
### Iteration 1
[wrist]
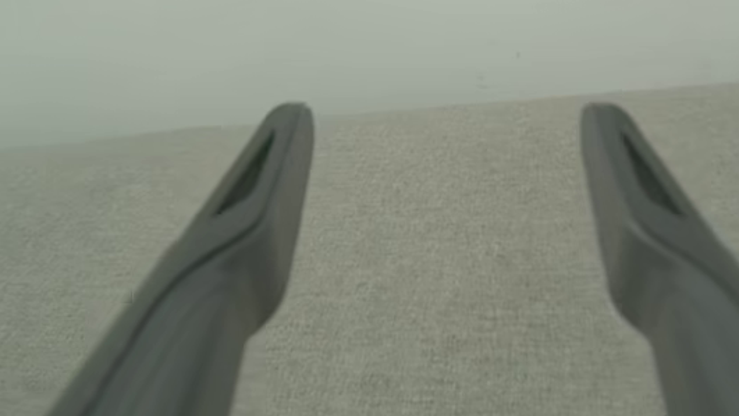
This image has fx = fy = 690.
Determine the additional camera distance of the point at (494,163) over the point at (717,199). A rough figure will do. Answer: The distance from the camera to the point at (494,163) minus the distance to the point at (717,199) comes out to 3 inches.
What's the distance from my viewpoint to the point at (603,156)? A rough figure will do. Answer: The point at (603,156) sits 4 inches from the camera.
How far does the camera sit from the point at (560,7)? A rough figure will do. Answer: From the viewpoint of this photo, the point at (560,7) is 23 inches away.

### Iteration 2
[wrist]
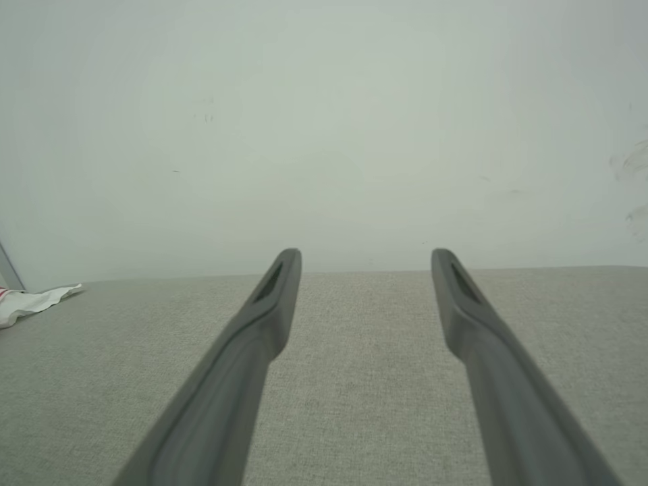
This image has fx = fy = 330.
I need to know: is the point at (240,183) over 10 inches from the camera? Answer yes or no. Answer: yes
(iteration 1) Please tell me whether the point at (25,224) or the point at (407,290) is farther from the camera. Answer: Given the point at (25,224) and the point at (407,290), the farther one from the lens is the point at (25,224).
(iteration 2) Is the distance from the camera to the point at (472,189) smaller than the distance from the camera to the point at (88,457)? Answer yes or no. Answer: no
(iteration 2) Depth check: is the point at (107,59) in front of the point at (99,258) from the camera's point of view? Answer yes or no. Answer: yes
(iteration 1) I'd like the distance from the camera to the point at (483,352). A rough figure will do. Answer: The point at (483,352) lies at roughly 11 inches from the camera.
